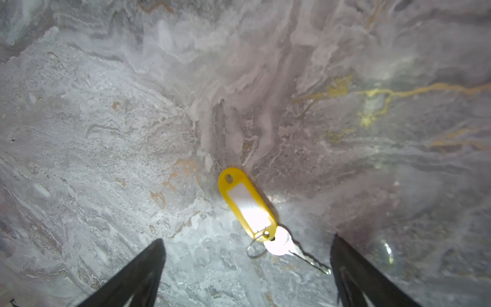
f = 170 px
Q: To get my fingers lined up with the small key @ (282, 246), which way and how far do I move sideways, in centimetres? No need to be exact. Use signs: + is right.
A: 2
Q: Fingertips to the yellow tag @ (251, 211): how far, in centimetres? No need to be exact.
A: 2
